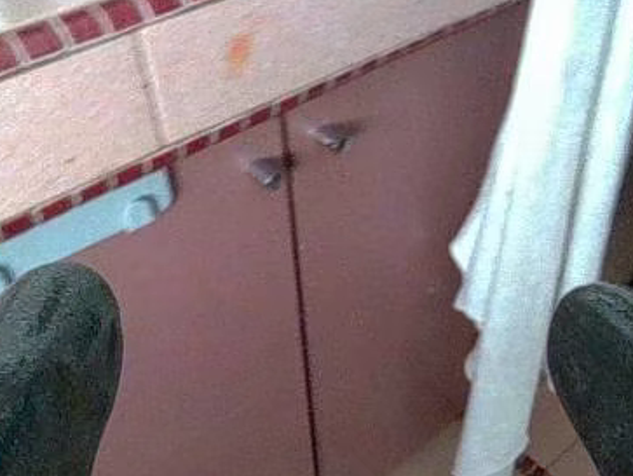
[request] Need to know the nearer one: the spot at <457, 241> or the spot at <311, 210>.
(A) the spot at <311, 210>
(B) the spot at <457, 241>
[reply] A
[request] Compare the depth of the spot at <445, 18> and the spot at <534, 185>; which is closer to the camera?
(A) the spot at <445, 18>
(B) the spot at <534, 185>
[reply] A
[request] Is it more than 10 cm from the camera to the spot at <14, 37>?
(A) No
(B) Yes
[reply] B
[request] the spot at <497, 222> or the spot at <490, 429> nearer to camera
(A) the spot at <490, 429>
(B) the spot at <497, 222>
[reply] B
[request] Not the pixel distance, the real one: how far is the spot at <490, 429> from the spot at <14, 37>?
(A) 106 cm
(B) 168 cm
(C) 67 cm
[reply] C
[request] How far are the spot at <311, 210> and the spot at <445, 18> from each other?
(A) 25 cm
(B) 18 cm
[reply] B
